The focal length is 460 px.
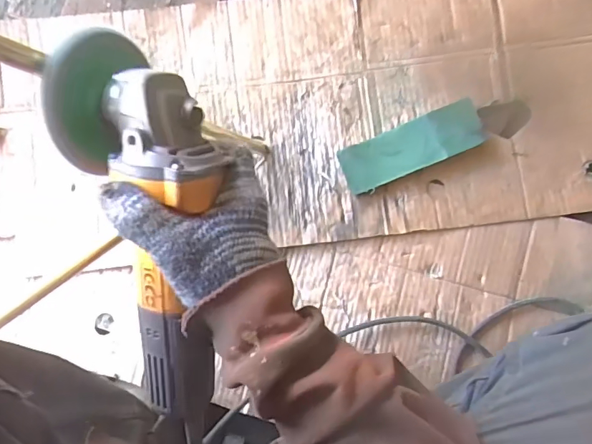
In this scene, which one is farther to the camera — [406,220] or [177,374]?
[406,220]

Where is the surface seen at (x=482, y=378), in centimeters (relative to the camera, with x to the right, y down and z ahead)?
(14.9, 12.5, 37.0)

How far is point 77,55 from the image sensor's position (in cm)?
30.2

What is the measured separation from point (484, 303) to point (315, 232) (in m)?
0.216

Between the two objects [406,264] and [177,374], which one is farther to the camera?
[406,264]

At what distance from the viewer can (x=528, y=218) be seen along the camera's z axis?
54.8 centimetres

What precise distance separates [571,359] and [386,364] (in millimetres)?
128

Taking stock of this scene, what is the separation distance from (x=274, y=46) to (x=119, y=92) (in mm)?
333

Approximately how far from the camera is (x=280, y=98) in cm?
58.8

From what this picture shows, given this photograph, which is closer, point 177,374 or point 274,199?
point 177,374

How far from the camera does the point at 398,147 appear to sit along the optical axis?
1.800ft

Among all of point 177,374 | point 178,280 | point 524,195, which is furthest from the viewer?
point 524,195

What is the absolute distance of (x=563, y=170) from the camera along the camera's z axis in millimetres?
550

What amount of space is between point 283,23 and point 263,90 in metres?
0.088

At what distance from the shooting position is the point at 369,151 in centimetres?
55.3

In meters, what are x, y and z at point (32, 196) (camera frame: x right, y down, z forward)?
(-0.331, -0.032, 0.587)

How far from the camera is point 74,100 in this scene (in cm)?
31.1

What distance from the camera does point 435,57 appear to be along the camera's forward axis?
0.576 m

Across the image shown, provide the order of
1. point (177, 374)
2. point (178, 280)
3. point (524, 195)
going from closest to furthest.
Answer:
point (178, 280) → point (177, 374) → point (524, 195)

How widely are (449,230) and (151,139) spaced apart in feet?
1.248

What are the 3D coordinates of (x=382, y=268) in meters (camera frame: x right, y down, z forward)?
(0.105, 0.057, 0.562)

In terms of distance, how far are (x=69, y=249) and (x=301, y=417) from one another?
42.9 cm

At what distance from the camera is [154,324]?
344 mm
